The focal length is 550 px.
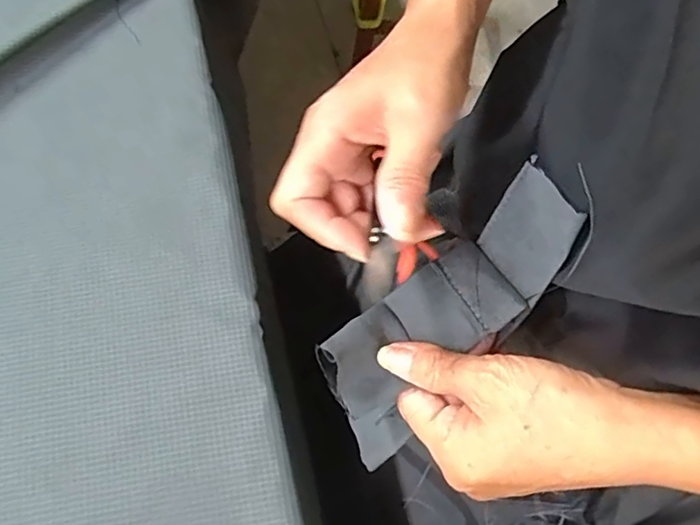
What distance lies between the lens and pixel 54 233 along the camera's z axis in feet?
1.15

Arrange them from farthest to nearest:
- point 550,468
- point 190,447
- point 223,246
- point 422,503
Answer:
point 422,503
point 223,246
point 190,447
point 550,468

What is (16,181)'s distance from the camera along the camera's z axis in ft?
1.19

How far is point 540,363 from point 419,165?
95mm

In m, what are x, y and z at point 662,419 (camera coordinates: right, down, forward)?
(0.116, 0.058, 0.204)

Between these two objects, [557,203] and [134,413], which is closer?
[557,203]

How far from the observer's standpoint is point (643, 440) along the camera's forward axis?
20.2 centimetres

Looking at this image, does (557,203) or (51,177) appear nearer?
(557,203)

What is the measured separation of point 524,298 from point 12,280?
30.4cm

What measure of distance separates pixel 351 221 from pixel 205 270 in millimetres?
146

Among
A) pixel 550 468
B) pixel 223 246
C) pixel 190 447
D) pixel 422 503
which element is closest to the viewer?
pixel 550 468

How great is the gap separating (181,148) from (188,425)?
0.604 ft

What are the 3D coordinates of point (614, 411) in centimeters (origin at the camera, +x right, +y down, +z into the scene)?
(10.0, 5.6, 20.7)

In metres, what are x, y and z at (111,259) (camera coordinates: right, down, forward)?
(-0.150, -0.002, 0.344)

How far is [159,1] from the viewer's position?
16.74 inches

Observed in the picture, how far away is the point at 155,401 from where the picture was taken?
12.56 inches

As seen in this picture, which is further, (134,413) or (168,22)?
(168,22)

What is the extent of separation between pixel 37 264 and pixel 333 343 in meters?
0.22

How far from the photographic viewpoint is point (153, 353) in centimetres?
32.9

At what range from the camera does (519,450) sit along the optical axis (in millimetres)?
211

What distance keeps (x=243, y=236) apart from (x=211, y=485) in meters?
0.15

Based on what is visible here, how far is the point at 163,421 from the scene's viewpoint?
1.029 feet

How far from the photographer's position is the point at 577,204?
0.738ft
